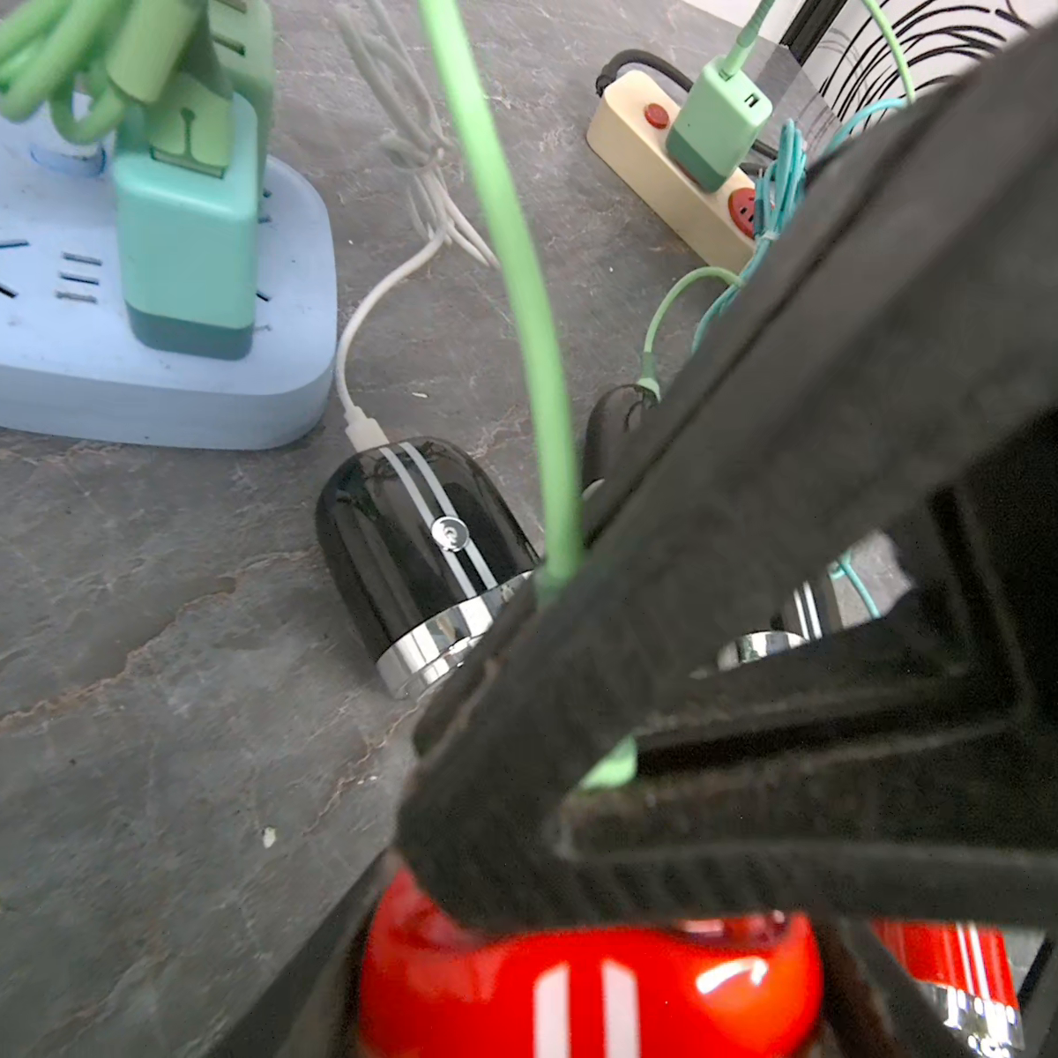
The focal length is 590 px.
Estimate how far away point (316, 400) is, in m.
0.180
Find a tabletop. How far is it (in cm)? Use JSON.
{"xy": [28, 686], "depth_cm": 13.5}
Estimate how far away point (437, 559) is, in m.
0.162
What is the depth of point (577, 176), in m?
0.348
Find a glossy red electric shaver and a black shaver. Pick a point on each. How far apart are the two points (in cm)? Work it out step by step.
Glossy red electric shaver: pixel (579, 999), depth: about 5.8 cm
Black shaver: pixel (422, 549), depth: about 16.2 cm
Offset in the image plane: about 6.0 cm
Depth offset = 16.2 - 5.8 = 10.4 cm
Straight-line distance = sqrt(offset in the image plane^2 + depth offset^2) = sqrt(6.0^2 + 10.4^2) = 12.0 cm
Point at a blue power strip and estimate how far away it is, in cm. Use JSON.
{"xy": [28, 311], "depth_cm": 14.1}
